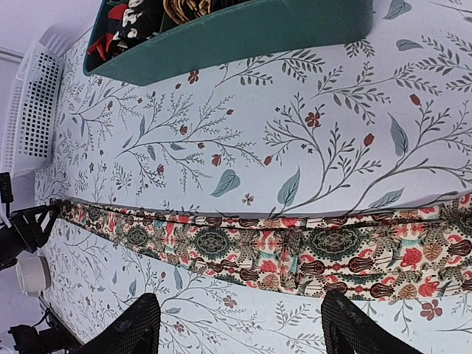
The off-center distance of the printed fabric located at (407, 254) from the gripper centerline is 11.7 centimetres to the right.
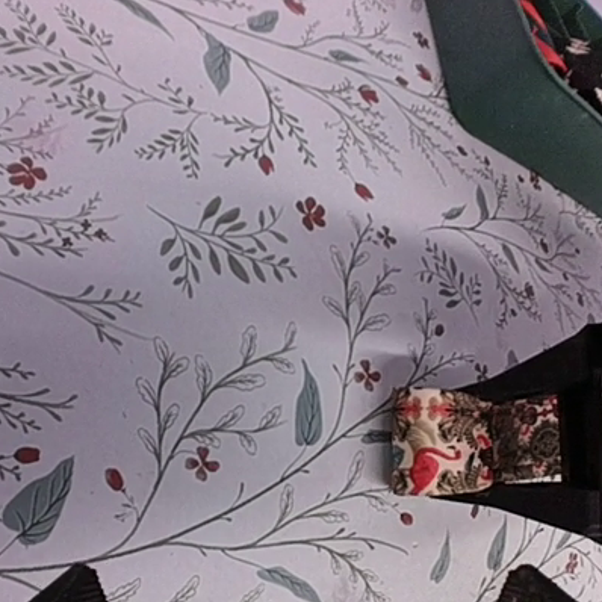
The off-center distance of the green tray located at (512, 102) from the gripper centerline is 13.5 centimetres to the right.
